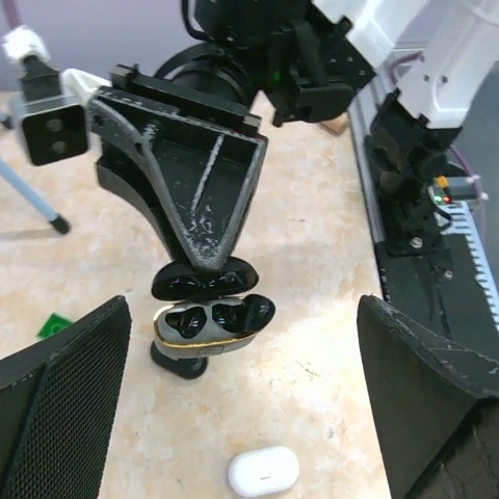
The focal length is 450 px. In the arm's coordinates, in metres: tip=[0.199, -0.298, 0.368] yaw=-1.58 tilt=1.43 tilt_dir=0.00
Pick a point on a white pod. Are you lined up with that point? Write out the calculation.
White pod: at (263, 472)
Where the gripper would land if lowered vertically: (274, 454)
Offset right in the picture ~ -0.010 m
Offset up in the picture ~ -0.016 m
Picture right, in the arm's axes = (cos(yaw), sin(yaw)) = (cos(-1.58), sin(-1.58)) = (-0.009, -1.000)
Picture up, in the arm's axes = (-sin(yaw), cos(yaw)) = (1.000, -0.009)
Move = offset right * picture right + offset up * picture up = -0.010 * (-0.009, -1.000) + (-0.016) * (1.000, -0.009) = (-0.016, 0.010) m
New position = tip + move = (0.199, -0.298) + (-0.016, 0.010) = (0.183, -0.288) m
Length of the move = sqrt((-0.016)**2 + 0.010**2) = 0.019 m
Lined up (within 0.02 m)? 0.019 < 0.02, so yes
